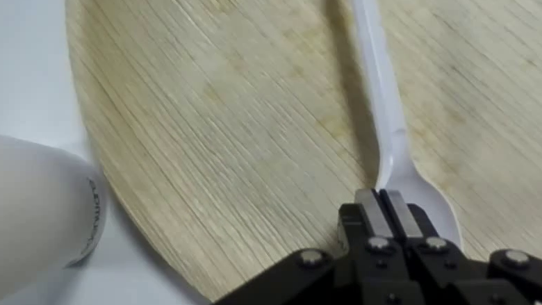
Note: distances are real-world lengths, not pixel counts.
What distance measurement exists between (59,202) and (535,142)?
17.5 centimetres

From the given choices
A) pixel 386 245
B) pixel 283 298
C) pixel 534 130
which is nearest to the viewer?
pixel 283 298

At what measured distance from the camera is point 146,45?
20.5cm

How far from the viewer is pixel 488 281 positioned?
0.106 metres

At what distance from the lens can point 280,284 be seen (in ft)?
0.360

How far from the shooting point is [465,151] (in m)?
0.189

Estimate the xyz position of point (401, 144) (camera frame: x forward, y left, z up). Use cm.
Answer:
(17.9, -4.7, 0.3)

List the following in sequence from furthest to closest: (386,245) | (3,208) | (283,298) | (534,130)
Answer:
(534,130), (3,208), (386,245), (283,298)

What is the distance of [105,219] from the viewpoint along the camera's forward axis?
8.80 inches

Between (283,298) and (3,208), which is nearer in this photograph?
(283,298)

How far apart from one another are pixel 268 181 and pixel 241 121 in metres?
0.027

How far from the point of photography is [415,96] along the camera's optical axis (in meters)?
0.193

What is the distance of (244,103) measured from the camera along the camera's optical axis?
20.5 centimetres

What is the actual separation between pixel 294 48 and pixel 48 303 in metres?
0.155

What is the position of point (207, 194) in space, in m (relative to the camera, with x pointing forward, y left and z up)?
(0.203, 0.025, -0.017)

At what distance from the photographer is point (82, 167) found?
0.218 m

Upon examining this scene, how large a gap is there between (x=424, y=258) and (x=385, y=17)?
0.351 ft

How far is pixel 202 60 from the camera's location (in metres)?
0.207

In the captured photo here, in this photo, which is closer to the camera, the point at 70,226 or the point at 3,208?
the point at 3,208

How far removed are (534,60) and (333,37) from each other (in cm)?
7.5

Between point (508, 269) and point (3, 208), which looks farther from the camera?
point (3, 208)

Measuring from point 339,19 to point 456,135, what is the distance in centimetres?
6.3

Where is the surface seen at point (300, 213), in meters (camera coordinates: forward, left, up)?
(0.198, -0.012, -0.024)
